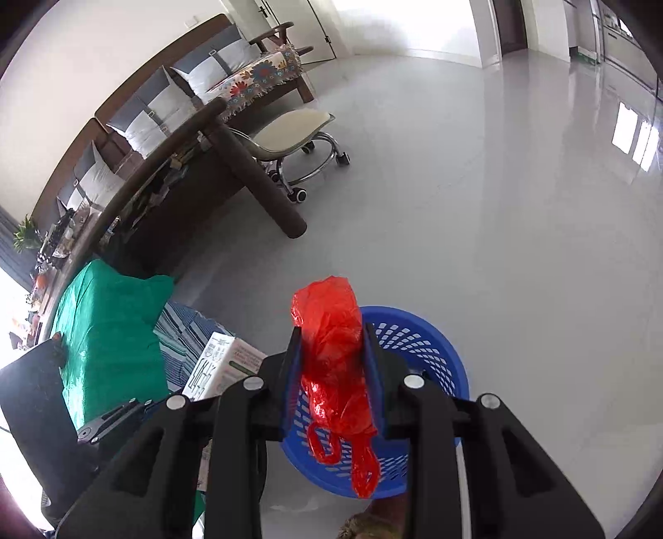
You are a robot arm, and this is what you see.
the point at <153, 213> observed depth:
74cm
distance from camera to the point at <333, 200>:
81cm
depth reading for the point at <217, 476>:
4cm
